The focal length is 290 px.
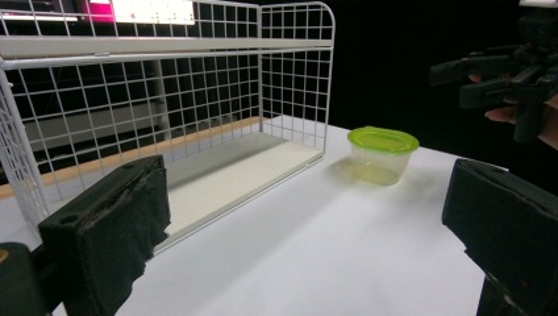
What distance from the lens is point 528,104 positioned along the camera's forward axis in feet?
1.051

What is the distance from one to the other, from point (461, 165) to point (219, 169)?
386 mm

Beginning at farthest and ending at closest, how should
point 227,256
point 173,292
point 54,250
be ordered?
point 227,256
point 173,292
point 54,250

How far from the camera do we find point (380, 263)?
11.27 inches

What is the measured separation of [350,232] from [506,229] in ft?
0.882

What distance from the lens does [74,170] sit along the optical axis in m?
0.450

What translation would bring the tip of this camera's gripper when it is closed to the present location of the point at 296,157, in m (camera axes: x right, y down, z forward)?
(0.020, -0.009, 0.372)

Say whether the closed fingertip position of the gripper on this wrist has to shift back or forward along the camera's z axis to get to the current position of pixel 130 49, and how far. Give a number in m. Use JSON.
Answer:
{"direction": "forward", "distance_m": 0.099}

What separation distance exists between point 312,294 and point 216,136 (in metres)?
0.418

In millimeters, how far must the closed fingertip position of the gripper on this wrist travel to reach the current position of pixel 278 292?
178

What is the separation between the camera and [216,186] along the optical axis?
394mm

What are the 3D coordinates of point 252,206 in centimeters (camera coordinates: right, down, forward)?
(-3.6, 6.3, 37.5)

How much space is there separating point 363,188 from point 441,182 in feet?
0.427

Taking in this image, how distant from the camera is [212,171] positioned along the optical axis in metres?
0.431

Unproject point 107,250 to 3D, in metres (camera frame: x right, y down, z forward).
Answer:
(-0.036, 0.020, 0.060)

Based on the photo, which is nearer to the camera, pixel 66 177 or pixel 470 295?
pixel 470 295

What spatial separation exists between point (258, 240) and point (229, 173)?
5.64 inches

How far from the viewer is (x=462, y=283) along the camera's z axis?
26.4 cm

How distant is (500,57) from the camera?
0.336 m

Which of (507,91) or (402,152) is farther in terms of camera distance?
(402,152)

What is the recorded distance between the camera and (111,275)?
0.201 feet

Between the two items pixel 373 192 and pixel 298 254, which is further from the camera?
pixel 373 192

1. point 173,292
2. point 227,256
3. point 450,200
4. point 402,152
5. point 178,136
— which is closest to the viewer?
point 450,200

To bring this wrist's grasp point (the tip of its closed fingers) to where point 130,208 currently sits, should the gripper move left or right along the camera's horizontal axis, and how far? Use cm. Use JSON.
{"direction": "left", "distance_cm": 4.5}

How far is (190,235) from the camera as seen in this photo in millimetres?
316

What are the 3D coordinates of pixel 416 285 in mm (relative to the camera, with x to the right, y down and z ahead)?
(127, 117, 262)

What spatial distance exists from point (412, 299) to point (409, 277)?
2.7 cm
